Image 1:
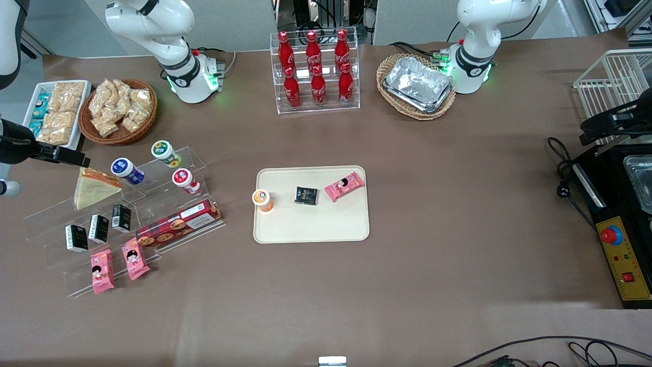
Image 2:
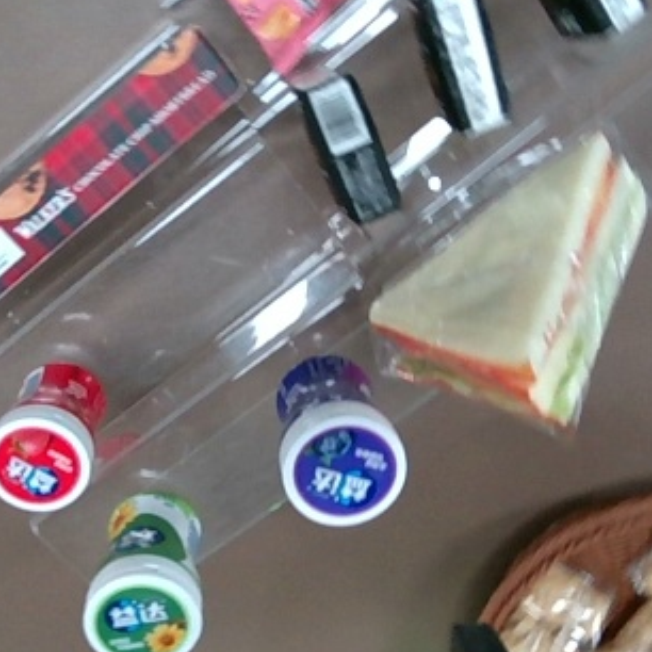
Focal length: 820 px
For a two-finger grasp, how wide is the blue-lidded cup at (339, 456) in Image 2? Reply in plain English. Just about 5.3 centimetres.
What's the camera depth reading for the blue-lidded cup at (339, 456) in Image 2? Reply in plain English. It's roughly 35.7 centimetres from the lens.
